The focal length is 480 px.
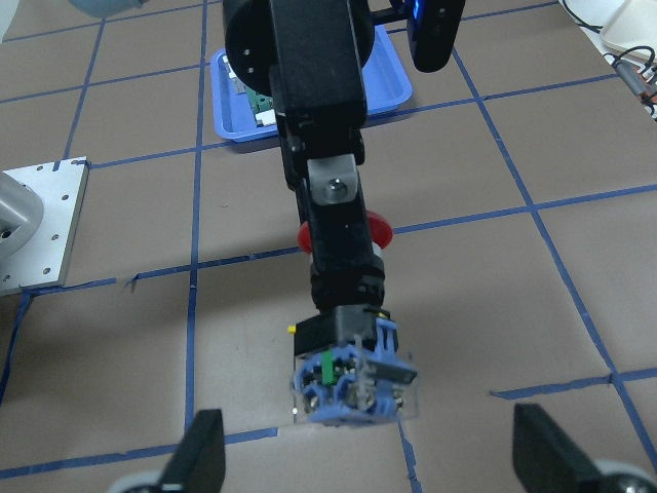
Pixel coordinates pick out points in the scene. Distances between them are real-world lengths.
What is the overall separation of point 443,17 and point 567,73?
68.2cm

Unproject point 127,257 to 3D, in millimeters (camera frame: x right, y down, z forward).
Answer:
(-290, 13, 683)

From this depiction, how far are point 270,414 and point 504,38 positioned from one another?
0.775 meters

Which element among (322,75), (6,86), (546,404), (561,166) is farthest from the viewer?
(6,86)

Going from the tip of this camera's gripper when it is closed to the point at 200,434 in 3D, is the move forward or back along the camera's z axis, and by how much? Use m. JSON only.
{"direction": "back", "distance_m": 0.031}

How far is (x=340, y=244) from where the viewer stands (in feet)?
0.761

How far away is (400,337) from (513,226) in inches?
8.86

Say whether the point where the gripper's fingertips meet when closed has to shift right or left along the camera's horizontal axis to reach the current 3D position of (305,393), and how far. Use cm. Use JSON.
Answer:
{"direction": "left", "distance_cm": 2.3}

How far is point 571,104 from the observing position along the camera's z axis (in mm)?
764

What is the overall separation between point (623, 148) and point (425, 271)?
366mm

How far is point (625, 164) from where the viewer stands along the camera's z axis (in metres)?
0.682

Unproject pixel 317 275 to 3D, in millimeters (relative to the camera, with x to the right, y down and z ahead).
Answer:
(-6, 13, 231)

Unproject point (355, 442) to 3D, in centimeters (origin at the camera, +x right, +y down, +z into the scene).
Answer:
(2.7, 20.7, 50.7)

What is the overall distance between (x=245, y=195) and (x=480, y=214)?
1.132 ft

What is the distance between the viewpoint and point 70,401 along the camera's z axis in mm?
568

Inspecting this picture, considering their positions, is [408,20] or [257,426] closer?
[408,20]

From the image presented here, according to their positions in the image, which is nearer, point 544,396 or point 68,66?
point 544,396

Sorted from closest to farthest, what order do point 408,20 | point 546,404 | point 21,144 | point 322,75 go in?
point 322,75
point 408,20
point 546,404
point 21,144

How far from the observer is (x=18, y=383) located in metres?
0.587

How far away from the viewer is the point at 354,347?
0.670ft

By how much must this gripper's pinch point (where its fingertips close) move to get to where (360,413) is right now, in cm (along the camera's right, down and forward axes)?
(0.1, 1.1, 3.7)

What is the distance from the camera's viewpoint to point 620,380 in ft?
1.686

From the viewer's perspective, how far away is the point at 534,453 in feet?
0.430

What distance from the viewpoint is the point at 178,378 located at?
1.869ft

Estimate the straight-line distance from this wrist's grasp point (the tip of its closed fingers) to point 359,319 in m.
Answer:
0.061

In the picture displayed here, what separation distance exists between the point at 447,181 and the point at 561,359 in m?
0.293

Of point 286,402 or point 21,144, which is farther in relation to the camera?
point 21,144
